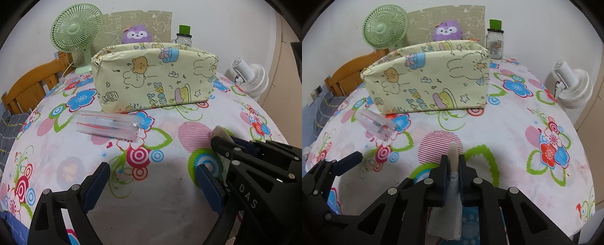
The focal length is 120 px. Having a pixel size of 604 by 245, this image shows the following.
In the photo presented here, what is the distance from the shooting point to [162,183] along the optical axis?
0.111m

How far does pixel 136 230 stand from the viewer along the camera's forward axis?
0.252 feet

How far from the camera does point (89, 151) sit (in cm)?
13.6

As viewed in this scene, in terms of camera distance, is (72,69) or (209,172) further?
(72,69)

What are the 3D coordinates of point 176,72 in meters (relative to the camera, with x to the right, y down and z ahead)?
(0.035, -0.085, 0.148)

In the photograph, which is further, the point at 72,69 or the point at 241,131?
the point at 72,69

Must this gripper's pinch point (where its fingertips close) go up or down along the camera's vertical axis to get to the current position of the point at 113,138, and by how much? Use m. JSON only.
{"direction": "up", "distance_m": 0.026}

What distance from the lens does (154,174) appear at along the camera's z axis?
118 millimetres

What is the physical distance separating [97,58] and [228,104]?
0.261 m

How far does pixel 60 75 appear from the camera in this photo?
1.566 ft

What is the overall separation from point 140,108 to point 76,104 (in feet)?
0.501

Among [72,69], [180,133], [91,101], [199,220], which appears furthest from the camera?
[72,69]

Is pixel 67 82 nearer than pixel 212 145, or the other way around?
pixel 212 145

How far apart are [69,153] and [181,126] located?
0.169m

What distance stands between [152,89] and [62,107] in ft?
0.725

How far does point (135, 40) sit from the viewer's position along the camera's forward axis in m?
0.385

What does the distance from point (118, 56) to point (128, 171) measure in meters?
0.133

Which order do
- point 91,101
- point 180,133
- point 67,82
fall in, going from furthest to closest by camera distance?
1. point 67,82
2. point 91,101
3. point 180,133

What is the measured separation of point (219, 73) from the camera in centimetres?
38.8

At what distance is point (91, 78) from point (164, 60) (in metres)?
0.304

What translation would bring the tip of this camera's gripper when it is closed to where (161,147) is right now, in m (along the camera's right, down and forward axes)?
(0.012, -0.015, 0.011)

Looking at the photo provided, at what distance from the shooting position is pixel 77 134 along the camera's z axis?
154 millimetres

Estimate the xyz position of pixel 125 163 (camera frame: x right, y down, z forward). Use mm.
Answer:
(-30, 37, 127)

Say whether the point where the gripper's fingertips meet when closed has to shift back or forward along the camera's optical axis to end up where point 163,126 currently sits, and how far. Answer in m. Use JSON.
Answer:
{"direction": "forward", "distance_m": 0.034}

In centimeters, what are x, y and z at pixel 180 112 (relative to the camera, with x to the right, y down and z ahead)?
(4.8, -3.3, 18.8)

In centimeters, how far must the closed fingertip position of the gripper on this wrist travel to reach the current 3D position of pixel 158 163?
0.9

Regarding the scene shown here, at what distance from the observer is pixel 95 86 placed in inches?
5.37
